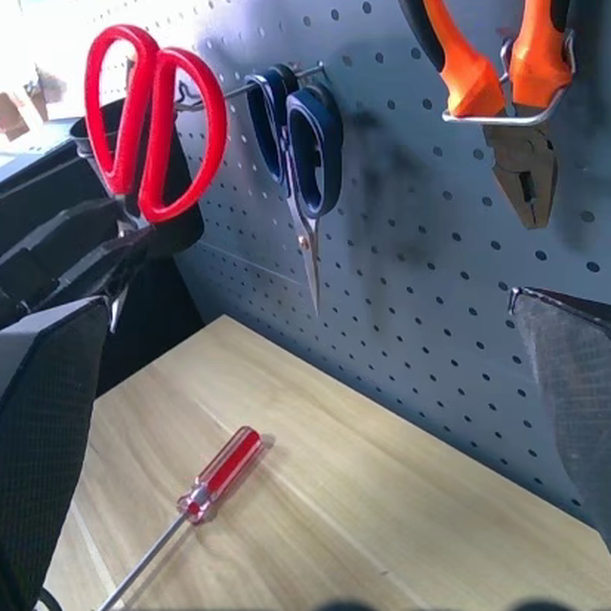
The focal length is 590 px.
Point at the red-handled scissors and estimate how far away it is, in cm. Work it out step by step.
Position in the image: (151, 86)
Endpoints: (155, 43), (155, 222)
Apparent span = 222 - 43 = 179 px
True span: about 7.7 cm
Distance = focal length * true span / apparent span = 590 * 7.7 / 179 = 25.4 cm
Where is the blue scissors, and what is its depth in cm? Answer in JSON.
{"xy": [296, 122], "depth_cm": 29.7}
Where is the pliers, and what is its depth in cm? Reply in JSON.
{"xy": [539, 59], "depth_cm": 19.5}
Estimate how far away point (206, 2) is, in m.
0.38
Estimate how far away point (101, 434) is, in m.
0.56
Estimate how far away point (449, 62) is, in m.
0.21
